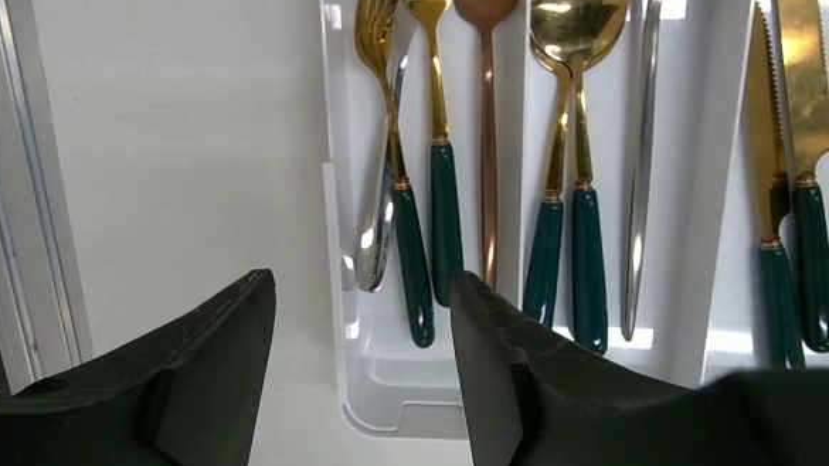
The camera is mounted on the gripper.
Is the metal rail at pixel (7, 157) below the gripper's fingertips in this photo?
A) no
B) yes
A)

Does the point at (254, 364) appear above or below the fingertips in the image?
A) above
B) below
B)

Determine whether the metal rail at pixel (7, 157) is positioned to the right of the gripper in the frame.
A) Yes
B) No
B)

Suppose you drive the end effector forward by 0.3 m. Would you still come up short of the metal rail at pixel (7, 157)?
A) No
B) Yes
A)

